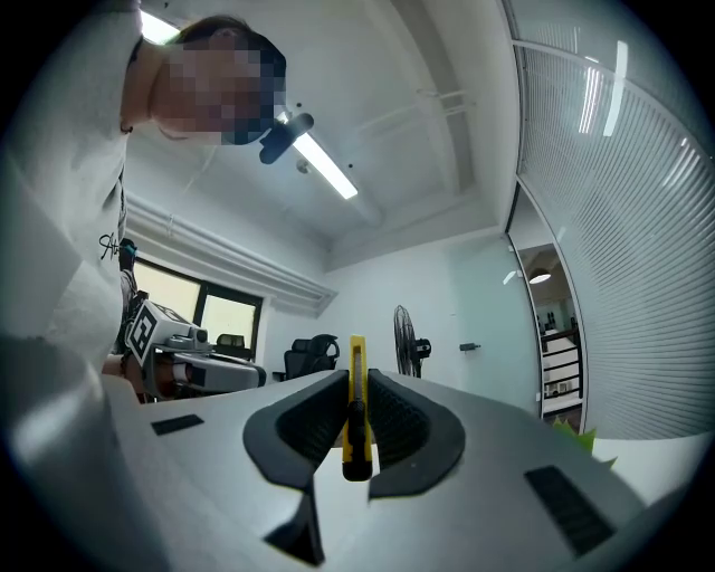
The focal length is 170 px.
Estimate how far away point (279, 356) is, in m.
2.349
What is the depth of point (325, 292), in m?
2.981
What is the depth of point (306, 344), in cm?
203.0
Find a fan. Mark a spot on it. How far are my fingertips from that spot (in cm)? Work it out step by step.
Where the fingertips would meet: at (349, 366), depth ≈ 10.7 cm
Fan: at (410, 350), depth ≈ 133.3 cm
Forward = object depth - fingertip depth = 133.3 - 10.7 = 122.6 cm
Right of the fingertips ≈ 42.8 cm
Down from the fingertips ≈ 47.3 cm
Total distance = √(forward² + right² + down²) = √(122.6² + 42.8² + 47.3²) = 138.2 cm
